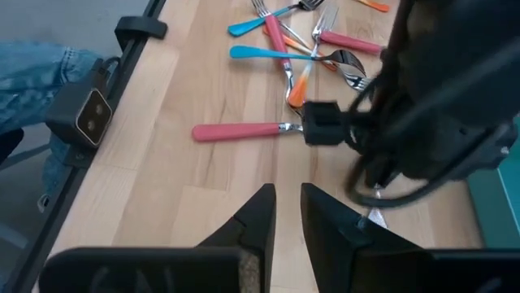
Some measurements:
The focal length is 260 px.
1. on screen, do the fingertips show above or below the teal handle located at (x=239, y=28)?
below
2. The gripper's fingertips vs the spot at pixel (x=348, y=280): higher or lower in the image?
higher
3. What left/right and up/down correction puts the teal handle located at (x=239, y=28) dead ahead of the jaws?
left: 4.3 centimeters / up: 8.0 centimeters
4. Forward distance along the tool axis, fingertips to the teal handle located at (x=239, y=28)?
30.1 centimeters
